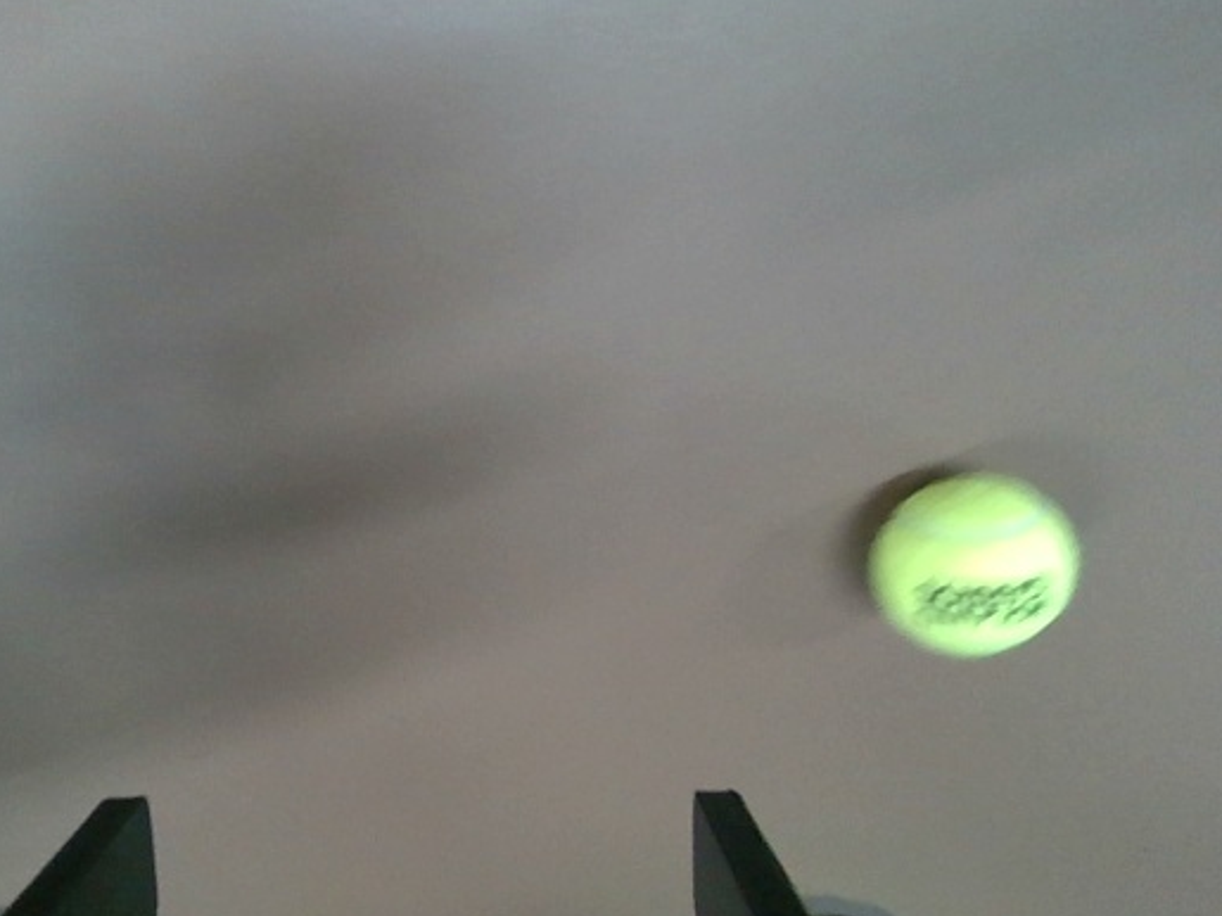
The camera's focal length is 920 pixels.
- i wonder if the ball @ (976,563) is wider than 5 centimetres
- Yes.
